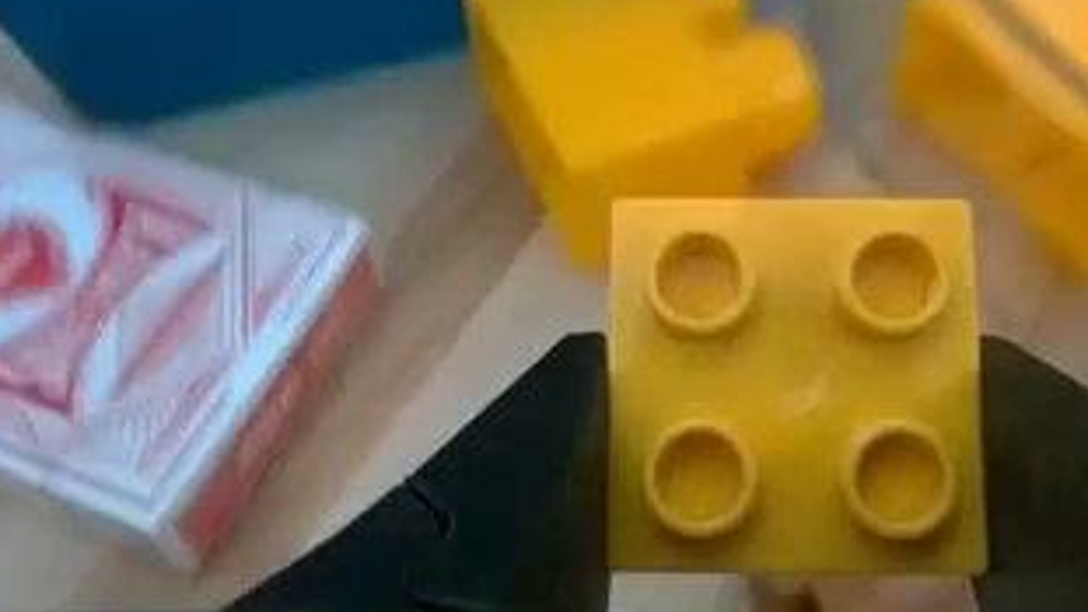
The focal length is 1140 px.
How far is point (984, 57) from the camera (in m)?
0.222
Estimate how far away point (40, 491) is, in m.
0.182
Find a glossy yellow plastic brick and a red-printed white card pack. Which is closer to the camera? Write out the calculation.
Glossy yellow plastic brick: at (795, 449), depth ~ 9.6 cm
Red-printed white card pack: at (89, 312), depth ~ 19.9 cm
Depths: 9.6 < 19.9
Closer to the camera: glossy yellow plastic brick
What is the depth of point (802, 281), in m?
0.099
